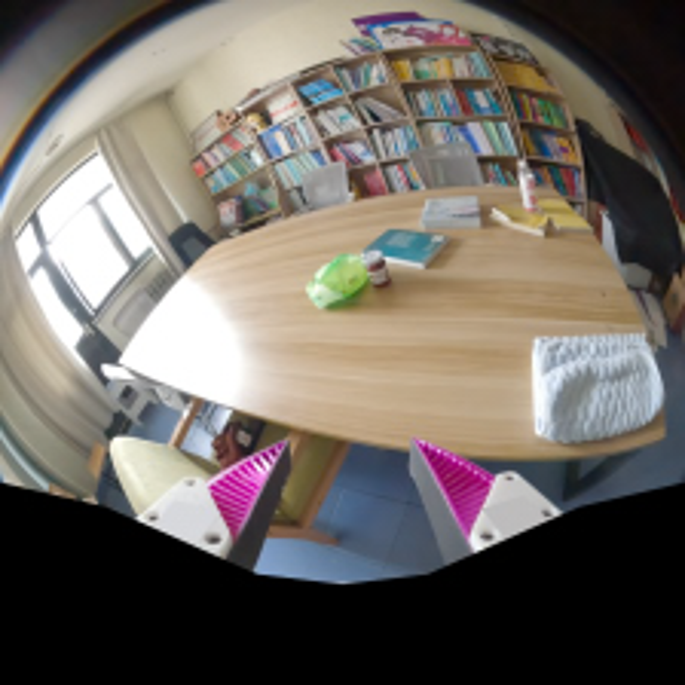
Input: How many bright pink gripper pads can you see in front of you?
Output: Two pads
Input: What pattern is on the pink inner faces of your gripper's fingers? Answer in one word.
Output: Ridges
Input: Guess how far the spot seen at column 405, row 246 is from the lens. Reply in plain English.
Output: The distance between the lens and the spot seen at column 405, row 246 is 772 millimeters.
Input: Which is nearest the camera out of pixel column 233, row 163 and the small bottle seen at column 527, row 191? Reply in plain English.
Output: Of the small bottle seen at column 527, row 191 and pixel column 233, row 163, the one nearer the lens is the small bottle seen at column 527, row 191.
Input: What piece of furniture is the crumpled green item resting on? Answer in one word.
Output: Table
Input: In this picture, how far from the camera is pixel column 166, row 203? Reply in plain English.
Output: Looking through the camera, pixel column 166, row 203 is about 2009 millimeters away.
